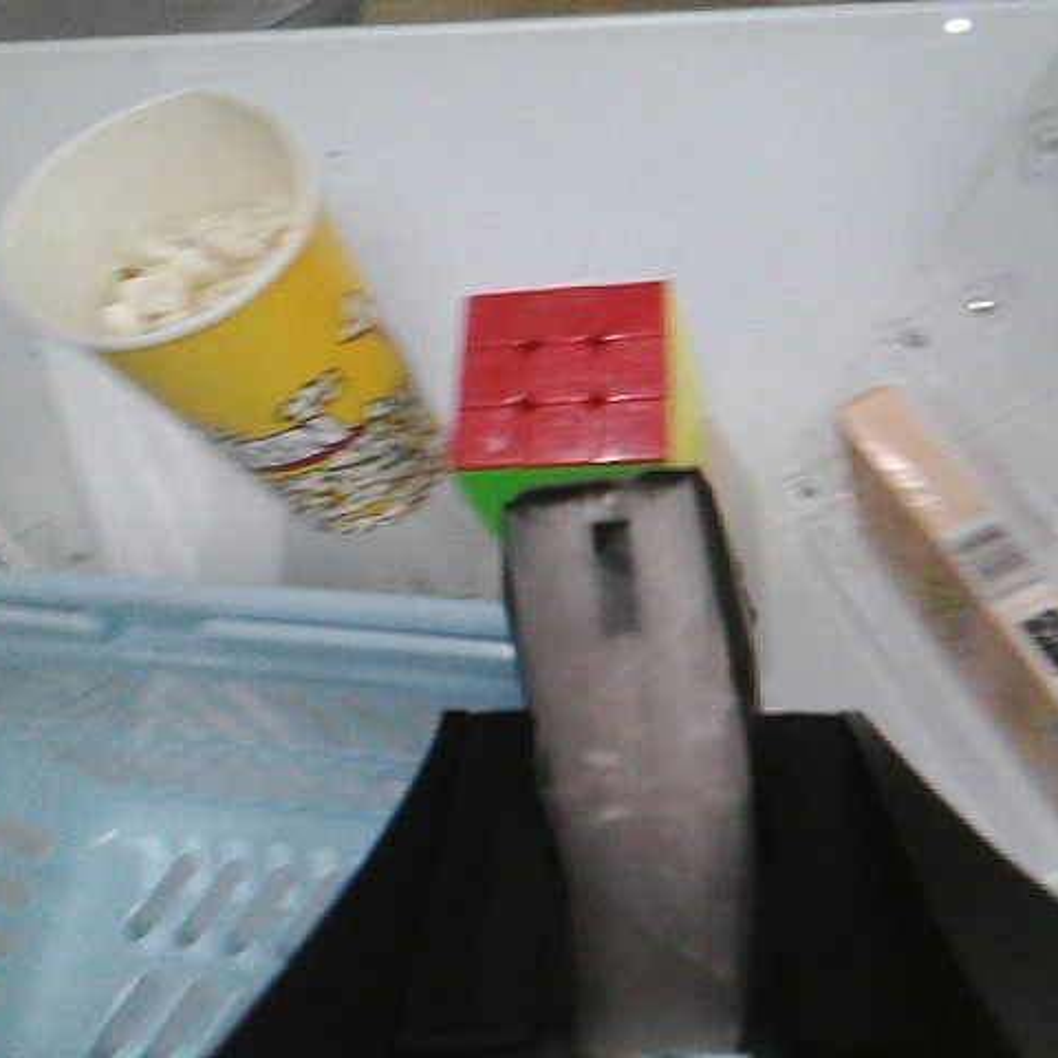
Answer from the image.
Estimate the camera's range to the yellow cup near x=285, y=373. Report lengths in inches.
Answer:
The yellow cup near x=285, y=373 sits about 15.6 inches away.
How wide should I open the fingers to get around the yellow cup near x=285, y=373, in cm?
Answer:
Approximately 9.4 centimeters.
